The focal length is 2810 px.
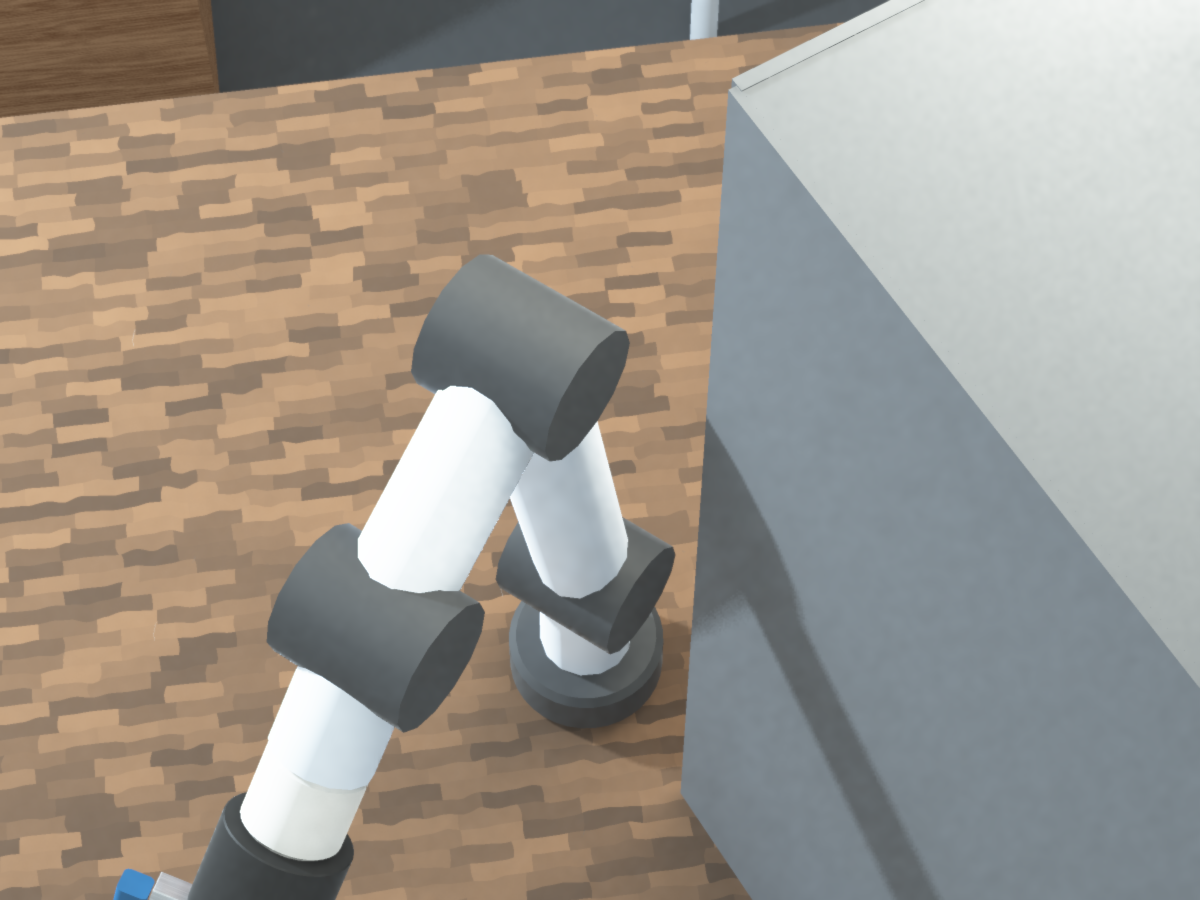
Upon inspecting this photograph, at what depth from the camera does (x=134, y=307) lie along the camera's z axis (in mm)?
1702

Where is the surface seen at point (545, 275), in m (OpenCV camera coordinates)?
(-0.033, -0.106, 1.714)

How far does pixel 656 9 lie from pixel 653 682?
5.055 feet

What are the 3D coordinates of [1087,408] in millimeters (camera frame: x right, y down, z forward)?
(161, -14, 929)

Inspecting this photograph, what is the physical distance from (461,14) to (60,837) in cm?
160.1

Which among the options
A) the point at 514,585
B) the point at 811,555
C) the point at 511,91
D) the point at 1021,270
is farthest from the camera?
the point at 511,91

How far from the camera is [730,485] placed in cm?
120.7

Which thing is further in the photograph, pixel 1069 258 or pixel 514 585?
pixel 514 585

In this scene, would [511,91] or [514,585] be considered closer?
[514,585]

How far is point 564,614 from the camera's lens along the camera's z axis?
146.4cm

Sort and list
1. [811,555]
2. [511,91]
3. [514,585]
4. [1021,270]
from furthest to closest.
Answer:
[511,91] → [514,585] → [811,555] → [1021,270]

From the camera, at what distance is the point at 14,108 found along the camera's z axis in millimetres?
2803

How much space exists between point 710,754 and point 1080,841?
16.99 inches

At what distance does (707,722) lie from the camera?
56.07 inches

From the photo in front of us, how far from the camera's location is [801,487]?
1125 mm

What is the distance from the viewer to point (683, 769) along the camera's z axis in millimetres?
1514

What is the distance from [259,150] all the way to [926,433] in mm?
865

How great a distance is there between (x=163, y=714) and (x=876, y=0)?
1.641 metres

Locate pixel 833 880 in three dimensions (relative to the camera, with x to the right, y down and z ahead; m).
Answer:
(0.112, 0.207, 1.354)

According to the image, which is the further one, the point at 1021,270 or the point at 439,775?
the point at 439,775

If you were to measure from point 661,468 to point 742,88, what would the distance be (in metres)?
0.668

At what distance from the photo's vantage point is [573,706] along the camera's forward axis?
153.7cm

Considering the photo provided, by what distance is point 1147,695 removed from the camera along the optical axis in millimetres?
917
